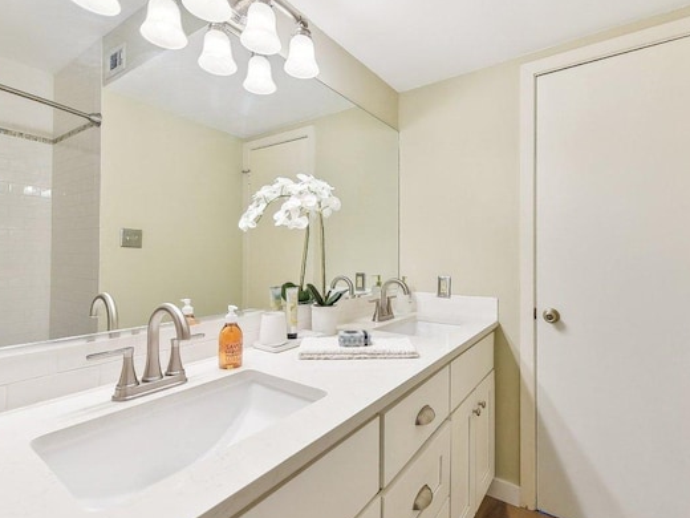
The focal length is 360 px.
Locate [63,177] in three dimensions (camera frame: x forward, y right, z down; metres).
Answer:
(0.89, -0.66, -0.19)

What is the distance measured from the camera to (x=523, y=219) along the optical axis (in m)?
1.59

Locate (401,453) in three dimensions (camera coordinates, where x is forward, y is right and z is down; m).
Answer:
(0.90, 0.15, 0.50)

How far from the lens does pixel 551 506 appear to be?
1506 millimetres

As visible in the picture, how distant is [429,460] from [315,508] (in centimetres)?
53

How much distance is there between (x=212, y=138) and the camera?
1.21 m

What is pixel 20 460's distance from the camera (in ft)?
1.99

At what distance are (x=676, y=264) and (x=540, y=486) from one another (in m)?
1.09

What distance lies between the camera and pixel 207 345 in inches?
45.0

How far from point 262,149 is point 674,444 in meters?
1.90

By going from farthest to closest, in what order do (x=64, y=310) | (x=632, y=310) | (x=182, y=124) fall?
(x=632, y=310) > (x=182, y=124) > (x=64, y=310)

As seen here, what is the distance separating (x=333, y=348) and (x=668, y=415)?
130cm

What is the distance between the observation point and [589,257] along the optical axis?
4.71 feet

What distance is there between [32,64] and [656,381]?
216 centimetres

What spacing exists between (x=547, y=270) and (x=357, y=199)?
97cm

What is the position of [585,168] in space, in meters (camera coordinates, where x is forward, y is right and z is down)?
(1.45, 1.01, -0.38)

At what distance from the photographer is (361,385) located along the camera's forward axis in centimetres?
88

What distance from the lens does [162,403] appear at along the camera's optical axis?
84 centimetres

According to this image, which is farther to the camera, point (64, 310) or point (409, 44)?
point (409, 44)

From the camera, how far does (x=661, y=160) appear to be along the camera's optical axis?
1.31m

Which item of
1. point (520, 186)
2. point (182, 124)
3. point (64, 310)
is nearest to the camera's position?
point (64, 310)

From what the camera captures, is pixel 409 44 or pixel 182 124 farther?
pixel 409 44

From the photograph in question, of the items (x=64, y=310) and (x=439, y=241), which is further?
(x=439, y=241)
